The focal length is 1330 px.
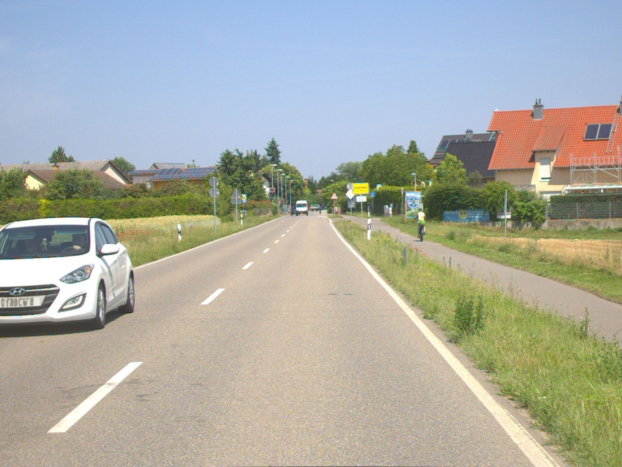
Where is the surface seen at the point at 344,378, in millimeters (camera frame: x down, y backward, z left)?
(1273, -11837, -295)

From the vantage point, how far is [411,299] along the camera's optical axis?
2162cm

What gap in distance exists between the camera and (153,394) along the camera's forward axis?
35.2 feet

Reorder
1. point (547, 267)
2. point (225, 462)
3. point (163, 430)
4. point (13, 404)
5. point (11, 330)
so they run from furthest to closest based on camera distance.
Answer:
point (547, 267) > point (11, 330) > point (13, 404) > point (163, 430) > point (225, 462)

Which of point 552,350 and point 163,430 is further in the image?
point 552,350

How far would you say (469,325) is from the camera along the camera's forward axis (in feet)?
47.7

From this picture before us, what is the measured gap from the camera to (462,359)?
43.5 ft

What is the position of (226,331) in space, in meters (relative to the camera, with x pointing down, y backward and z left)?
(1.19, -16.22, 1.02)

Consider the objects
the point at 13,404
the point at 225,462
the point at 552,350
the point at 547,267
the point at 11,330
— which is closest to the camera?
the point at 225,462

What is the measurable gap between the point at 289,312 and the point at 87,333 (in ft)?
11.4

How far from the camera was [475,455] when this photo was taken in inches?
321

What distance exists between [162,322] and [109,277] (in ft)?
3.02

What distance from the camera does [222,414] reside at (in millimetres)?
9680

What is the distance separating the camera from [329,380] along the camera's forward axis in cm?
1173

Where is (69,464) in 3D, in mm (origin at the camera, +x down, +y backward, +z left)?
(1351, -7888, 1429)

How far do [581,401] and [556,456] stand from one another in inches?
42.2

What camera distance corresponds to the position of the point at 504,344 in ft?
42.3

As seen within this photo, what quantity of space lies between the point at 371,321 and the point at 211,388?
6768mm

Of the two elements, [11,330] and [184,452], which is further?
[11,330]

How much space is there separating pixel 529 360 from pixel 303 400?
2.60 meters

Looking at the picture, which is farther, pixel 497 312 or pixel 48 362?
pixel 497 312

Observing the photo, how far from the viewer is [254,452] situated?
824cm

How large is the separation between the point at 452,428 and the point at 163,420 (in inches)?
80.2
